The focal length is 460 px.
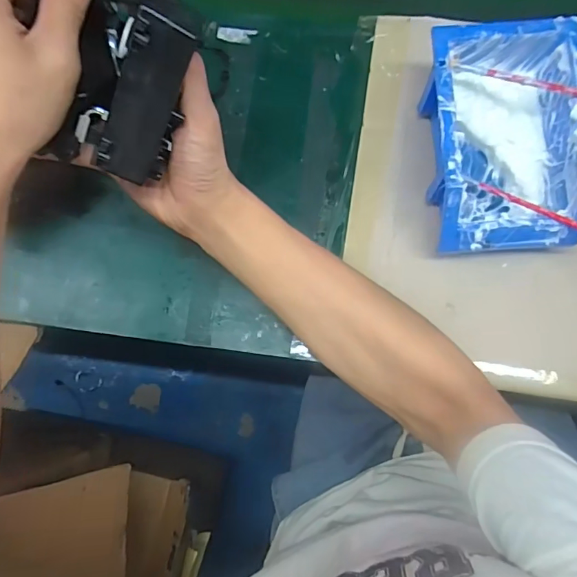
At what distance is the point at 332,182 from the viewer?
0.452 metres

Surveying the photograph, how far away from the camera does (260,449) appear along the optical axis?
1.101 metres

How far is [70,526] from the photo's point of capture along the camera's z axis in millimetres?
437

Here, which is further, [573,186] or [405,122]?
[405,122]

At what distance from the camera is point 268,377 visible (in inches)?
44.41

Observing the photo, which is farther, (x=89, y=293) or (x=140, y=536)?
(x=140, y=536)

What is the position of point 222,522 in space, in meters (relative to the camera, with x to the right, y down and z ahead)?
(-0.140, 0.498, 0.965)

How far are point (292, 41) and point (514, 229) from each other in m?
0.293

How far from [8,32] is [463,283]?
37.4cm

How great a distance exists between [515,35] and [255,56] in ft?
0.805

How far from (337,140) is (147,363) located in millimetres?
888

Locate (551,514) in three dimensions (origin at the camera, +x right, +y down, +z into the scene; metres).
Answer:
(0.135, 0.116, 0.224)

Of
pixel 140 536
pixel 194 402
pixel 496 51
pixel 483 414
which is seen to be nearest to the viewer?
pixel 483 414

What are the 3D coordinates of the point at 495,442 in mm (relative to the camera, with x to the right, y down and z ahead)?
(127, 94, 271)

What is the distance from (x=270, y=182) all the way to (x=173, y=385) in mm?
823

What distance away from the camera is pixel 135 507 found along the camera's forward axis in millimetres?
622

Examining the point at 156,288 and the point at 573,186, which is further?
the point at 156,288

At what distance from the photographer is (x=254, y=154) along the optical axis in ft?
1.511

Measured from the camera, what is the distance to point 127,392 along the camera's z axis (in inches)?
44.84

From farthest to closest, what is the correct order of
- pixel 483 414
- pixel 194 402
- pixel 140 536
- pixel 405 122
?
1. pixel 194 402
2. pixel 140 536
3. pixel 405 122
4. pixel 483 414

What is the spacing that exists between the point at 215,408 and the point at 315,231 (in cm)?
81.2

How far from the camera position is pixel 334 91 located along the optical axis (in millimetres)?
471

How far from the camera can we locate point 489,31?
38.5cm
